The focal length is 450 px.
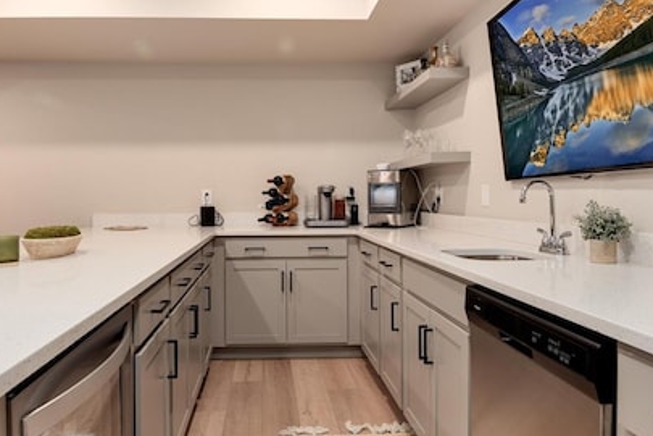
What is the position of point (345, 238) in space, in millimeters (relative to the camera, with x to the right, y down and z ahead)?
(124, 138, 3234)

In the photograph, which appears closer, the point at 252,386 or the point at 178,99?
the point at 252,386

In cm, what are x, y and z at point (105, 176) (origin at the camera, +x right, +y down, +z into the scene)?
(-187, -35, 361)

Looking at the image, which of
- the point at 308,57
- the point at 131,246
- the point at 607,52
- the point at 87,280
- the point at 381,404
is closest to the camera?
the point at 87,280

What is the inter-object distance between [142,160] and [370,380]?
246cm

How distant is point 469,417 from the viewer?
60.2 inches

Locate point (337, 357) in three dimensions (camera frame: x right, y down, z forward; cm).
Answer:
(7, 100, 329)

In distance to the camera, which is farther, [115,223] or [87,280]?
[115,223]

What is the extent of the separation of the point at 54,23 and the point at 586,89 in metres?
2.94

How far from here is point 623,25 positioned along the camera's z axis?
153 centimetres

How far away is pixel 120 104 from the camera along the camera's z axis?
140 inches

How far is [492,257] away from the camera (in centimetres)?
214

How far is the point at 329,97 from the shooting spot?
377cm

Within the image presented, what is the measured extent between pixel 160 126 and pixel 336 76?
1.54m

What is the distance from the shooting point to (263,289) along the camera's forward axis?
3163 millimetres

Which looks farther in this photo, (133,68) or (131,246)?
(133,68)

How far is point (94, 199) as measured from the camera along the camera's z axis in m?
3.60

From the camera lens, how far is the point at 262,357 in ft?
10.7

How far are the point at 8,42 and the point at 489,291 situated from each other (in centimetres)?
349

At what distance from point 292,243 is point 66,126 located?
216 centimetres

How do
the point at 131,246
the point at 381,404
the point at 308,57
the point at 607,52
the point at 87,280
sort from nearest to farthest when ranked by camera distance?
the point at 87,280 → the point at 607,52 → the point at 131,246 → the point at 381,404 → the point at 308,57

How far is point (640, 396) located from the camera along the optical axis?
2.87 ft

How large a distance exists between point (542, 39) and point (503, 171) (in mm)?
696
